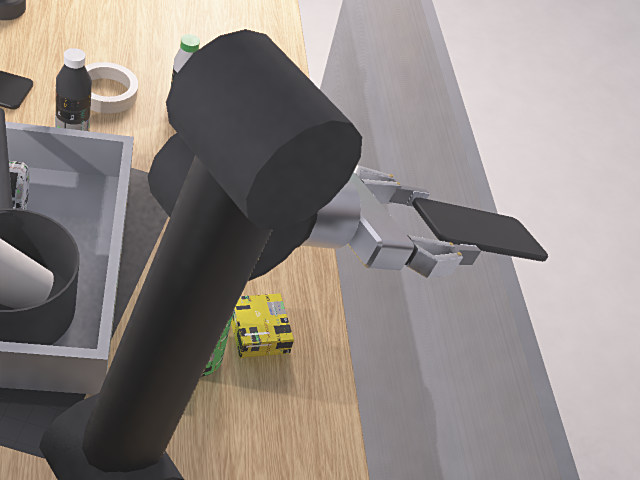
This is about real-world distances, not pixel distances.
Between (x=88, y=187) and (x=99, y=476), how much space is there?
2.091 ft

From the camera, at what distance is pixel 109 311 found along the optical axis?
121.9 centimetres

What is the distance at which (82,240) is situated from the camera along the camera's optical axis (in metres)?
1.38

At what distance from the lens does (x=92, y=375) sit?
119.2 centimetres

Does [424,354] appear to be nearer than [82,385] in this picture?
No

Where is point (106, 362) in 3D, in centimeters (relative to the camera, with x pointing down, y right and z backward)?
(14.6, -25.4, -117.4)

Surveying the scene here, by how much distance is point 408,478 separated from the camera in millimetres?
1463

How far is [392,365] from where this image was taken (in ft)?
5.17

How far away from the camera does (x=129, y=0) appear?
179.7cm

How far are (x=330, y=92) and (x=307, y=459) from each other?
1.10 meters

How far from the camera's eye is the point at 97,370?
3.888 ft

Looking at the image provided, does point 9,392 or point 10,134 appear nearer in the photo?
point 9,392

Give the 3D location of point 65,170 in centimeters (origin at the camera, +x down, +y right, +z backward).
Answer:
(-10.3, -37.8, -146.5)

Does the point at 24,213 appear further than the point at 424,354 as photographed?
No

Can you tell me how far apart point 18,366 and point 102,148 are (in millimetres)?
391

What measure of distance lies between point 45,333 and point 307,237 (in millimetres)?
486

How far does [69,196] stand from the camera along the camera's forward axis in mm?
1434
